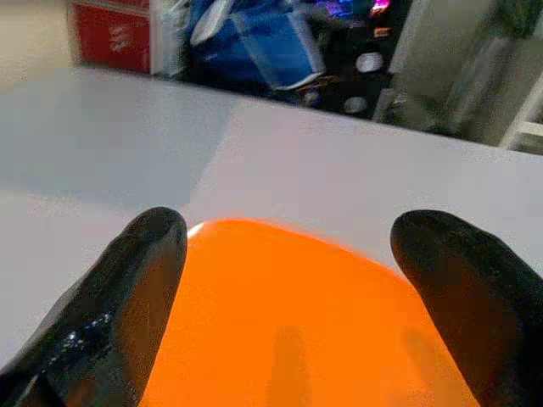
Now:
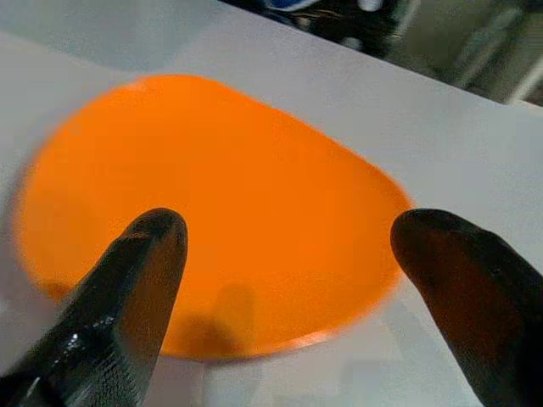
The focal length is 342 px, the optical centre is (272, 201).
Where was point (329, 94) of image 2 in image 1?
[359, 192]
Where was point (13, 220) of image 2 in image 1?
out of view
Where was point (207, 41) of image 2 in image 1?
[227, 151]
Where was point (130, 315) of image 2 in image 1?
on the gripper
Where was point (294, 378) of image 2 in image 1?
out of view
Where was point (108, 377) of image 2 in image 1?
on the gripper
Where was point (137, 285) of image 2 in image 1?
on the gripper
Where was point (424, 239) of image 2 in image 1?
on the gripper
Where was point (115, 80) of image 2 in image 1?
hidden
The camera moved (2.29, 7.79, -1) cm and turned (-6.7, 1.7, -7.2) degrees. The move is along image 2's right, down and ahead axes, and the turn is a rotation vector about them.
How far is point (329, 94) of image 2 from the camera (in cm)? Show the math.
In image 1: (359, 192)
Lens distortion: small
With the camera's turn undone = (359, 192) rotated by (6.7, -1.7, 7.2) degrees = (352, 162)
Parallax in y = 162 - 94 = 68 px
Pixels from centre = 162 - 201 = -39 px
Depth = (focal length × move down - pixels from centre × move ahead) / parallax = (342 × 7.79 - (-39) × (-1)) / 68 = (2664.18 - 39) / 68 = 2625.18 / 68 = 38.6 cm
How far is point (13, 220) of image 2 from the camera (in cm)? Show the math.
In image 1: out of view, so can't triangulate
Estimated depth ≈ 14.4 cm
